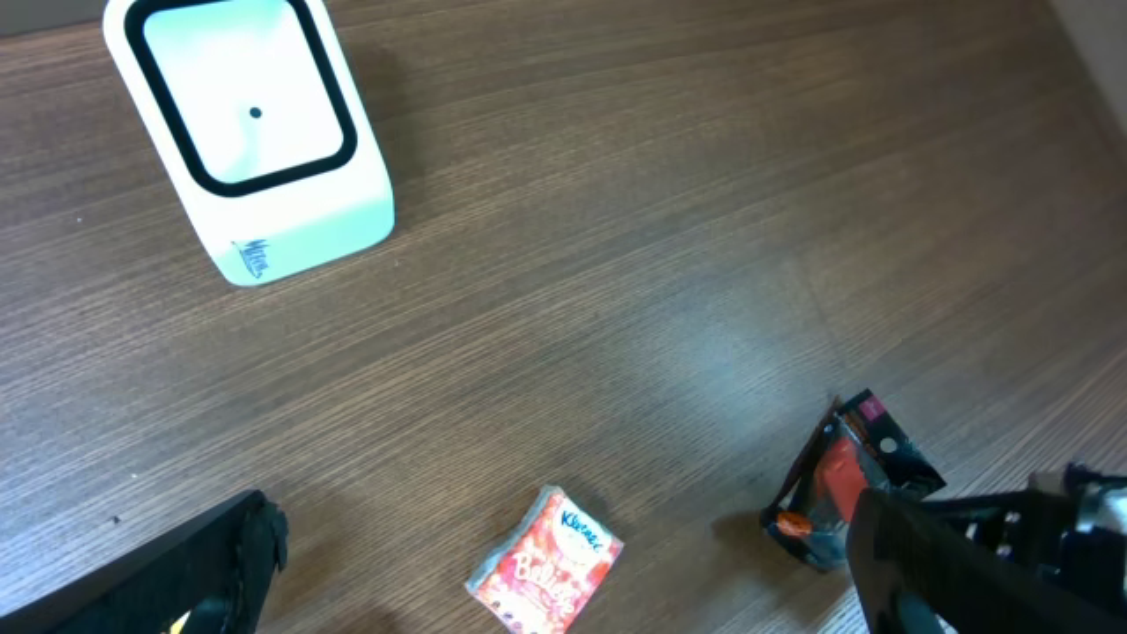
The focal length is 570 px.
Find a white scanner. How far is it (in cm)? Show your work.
Pixel: (233, 67)
Edges: (159, 154), (351, 80)
Span in pixels = sqrt((351 - 159)^2 + (154 - 80)^2) = 206 px
True span ≈ 8.8 cm
Distance from the camera = focal length * true span / span in pixels = 570 * 8.8 / 206 = 24.3 cm
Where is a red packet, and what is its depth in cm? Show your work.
Pixel: (537, 578)
Edges: (509, 538), (587, 601)
Span in pixels = sqrt((587 - 509)^2 + (601 - 538)^2) = 100 px
True span ≈ 5.4 cm
Distance from the camera = focal length * true span / span in pixels = 570 * 5.4 / 100 = 30.8 cm
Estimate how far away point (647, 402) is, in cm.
36.4
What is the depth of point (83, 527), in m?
0.264
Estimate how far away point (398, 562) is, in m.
0.302
